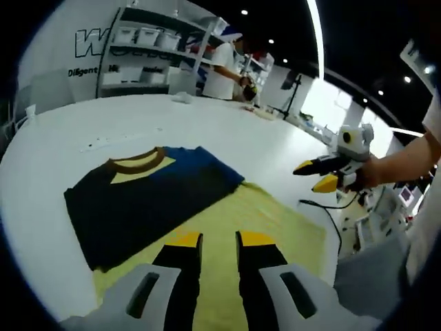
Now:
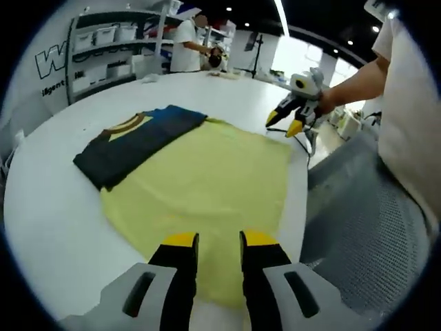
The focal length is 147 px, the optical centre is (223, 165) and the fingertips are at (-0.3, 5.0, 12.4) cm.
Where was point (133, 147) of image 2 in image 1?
[141, 209]
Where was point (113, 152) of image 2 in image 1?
[112, 207]
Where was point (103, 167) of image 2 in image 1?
[97, 232]
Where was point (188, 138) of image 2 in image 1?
[217, 210]
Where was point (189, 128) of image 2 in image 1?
[220, 195]
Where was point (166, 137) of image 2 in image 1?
[188, 205]
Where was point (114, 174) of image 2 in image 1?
[112, 251]
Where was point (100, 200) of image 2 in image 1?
[93, 283]
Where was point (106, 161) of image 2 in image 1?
[102, 221]
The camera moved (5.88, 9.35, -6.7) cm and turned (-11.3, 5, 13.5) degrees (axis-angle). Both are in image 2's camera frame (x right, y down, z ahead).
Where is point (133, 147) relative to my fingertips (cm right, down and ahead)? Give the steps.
In image 1: (141, 209)
Lens distortion: too large to triangulate
Depth ≈ 25.4 cm
Right of the camera ≈ -18.1 cm
Down from the camera ≈ -3.7 cm
From the fingertips = (right, down, depth) − fingertips = (-18.1, -3.7, 25.4) − (-0.3, 5.0, 12.4) = (-17.8, -8.7, 13.0) cm
Would closing now pinch that exact spot? no
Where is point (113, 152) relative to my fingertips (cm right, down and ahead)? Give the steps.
In image 1: (112, 207)
Lens distortion: too large to triangulate
Depth ≈ 23.2 cm
Right of the camera ≈ -22.0 cm
Down from the camera ≈ -2.7 cm
From the fingertips = (right, down, depth) − fingertips = (-22.0, -2.7, 23.2) − (-0.3, 5.0, 12.4) = (-21.7, -7.7, 10.8) cm
Would closing now pinch that exact spot? no
